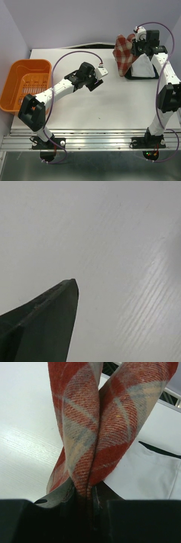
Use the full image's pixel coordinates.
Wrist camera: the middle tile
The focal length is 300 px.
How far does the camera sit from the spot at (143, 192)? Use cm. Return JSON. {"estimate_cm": 26.7}
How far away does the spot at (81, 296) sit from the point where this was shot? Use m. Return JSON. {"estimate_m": 0.309}
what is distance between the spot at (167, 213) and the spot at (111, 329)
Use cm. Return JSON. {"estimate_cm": 12.7}
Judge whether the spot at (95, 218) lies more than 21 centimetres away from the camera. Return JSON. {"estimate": true}
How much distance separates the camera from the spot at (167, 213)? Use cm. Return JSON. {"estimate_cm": 26.1}
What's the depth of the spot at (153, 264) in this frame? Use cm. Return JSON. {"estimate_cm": 27.3}
